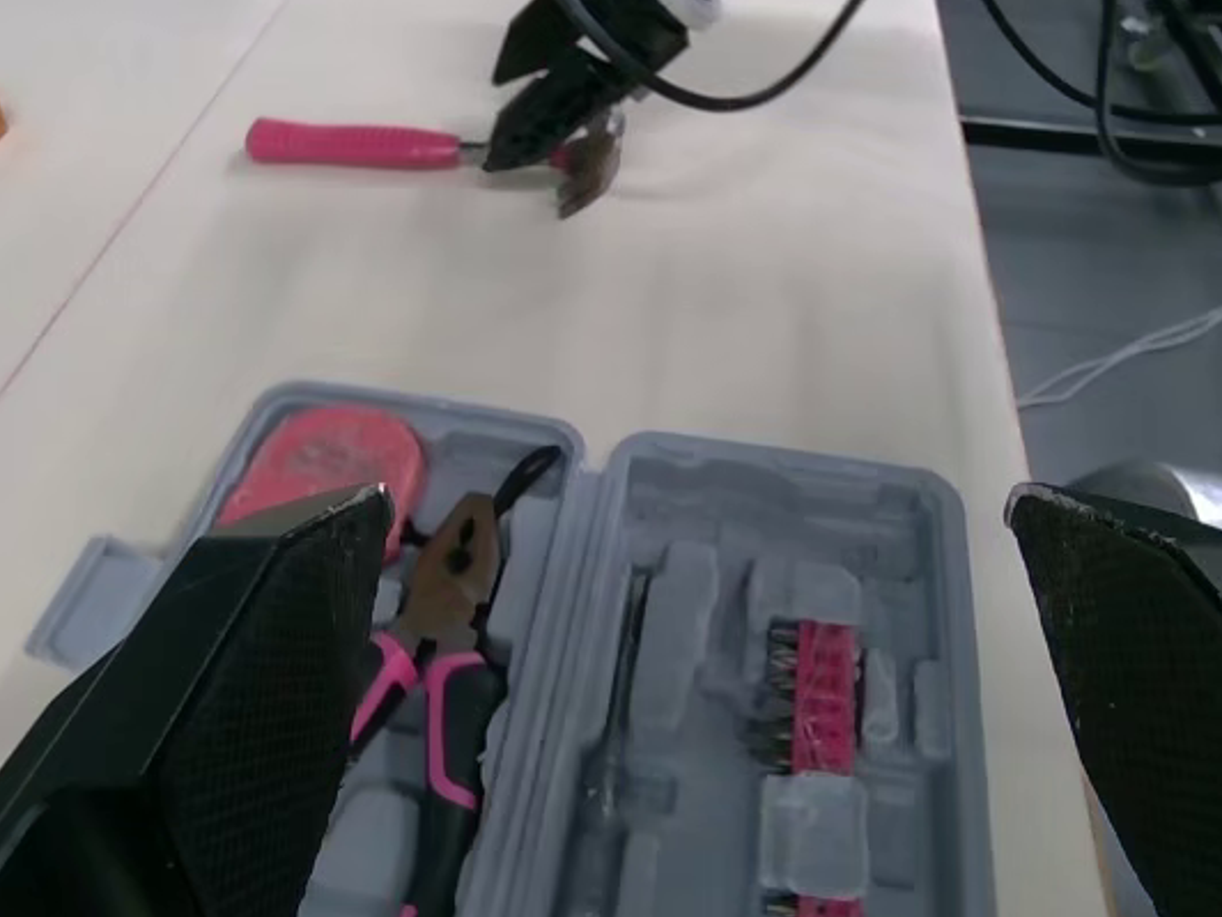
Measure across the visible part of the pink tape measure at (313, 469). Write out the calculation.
True size: about 5.8 cm
Edge pixels: (254, 456), (420, 493)
Size in pixels = sqrt((420 - 254)^2 + (493 - 456)^2) = 170 px
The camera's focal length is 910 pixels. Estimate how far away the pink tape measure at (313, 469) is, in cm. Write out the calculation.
Distance from the camera = focal length * true size / size in pixels = 910 * 5.8 / 170 = 31.0 cm
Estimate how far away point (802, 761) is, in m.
0.249
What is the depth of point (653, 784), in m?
0.250
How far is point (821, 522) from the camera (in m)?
0.303
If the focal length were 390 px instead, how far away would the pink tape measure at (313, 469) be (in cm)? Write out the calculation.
Distance from the camera = focal length * true size / size in pixels = 390 * 5.8 / 170 = 13.3 cm
